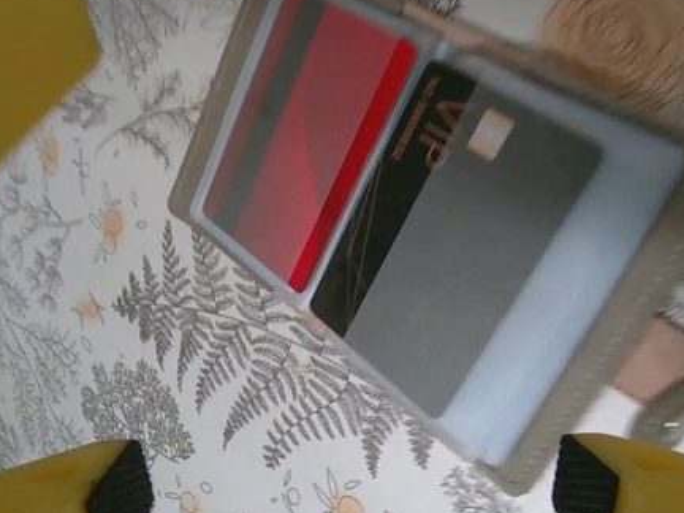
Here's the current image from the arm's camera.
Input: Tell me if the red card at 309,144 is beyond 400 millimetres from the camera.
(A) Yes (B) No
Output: B
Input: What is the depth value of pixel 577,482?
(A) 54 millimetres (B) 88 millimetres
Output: B
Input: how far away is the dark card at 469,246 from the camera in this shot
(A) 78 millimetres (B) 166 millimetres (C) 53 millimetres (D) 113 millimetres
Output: B
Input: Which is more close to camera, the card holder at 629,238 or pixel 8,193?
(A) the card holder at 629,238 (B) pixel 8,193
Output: A
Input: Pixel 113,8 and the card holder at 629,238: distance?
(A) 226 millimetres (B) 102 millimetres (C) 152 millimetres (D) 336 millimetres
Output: A
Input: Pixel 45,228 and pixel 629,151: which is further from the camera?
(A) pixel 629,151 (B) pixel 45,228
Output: B
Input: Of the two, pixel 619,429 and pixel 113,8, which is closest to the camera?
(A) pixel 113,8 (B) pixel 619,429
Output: B
